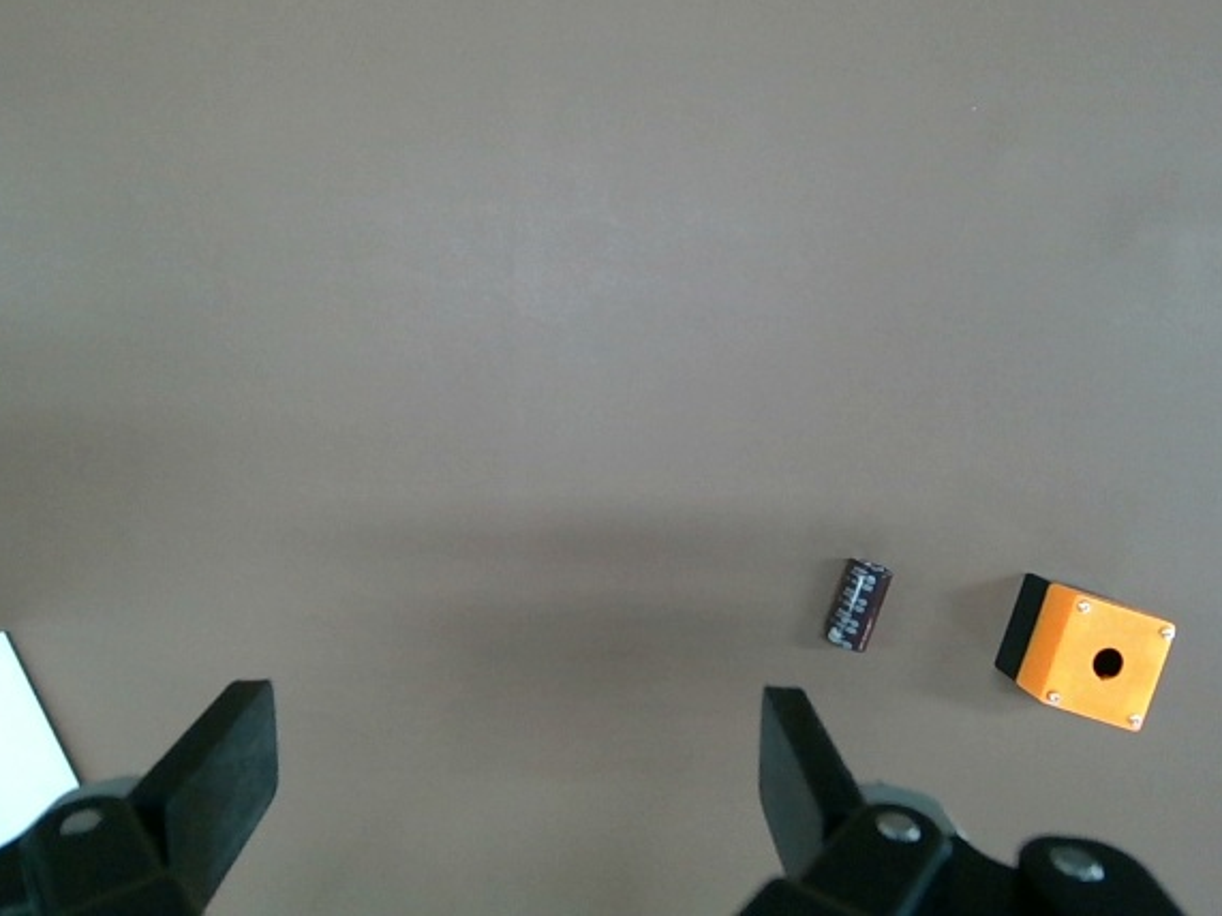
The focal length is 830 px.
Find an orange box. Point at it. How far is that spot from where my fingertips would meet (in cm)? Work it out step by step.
Where the fingertips would meet: pixel (526, 707), depth ≈ 16.4 cm
Orange box: pixel (1086, 653), depth ≈ 55.5 cm
Ahead = object depth - fingertip depth = 55.5 - 16.4 = 39.1 cm
Right of the fingertips ≈ 35.2 cm
Down from the fingertips ≈ 10.8 cm
Straight-line distance = √(ahead² + right² + down²) = √(39.1² + 35.2² + 10.8²) = 53.7 cm
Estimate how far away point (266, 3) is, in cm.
58.6
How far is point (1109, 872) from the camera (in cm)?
9.3
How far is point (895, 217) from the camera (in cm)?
59.6
